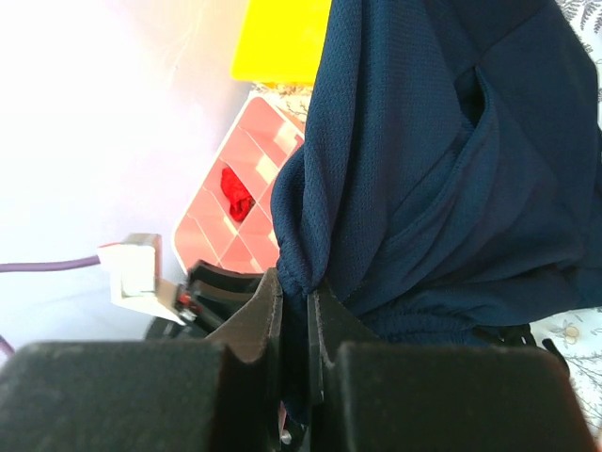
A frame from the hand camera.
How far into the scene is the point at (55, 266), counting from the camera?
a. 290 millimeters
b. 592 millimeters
b
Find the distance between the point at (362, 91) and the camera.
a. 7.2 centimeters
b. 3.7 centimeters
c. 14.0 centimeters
c
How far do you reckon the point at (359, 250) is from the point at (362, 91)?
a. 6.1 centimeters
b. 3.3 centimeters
a
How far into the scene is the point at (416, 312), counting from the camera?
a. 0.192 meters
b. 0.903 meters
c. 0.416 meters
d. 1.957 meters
a
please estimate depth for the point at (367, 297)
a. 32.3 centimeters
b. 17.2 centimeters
b
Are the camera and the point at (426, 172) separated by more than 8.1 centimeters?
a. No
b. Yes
b
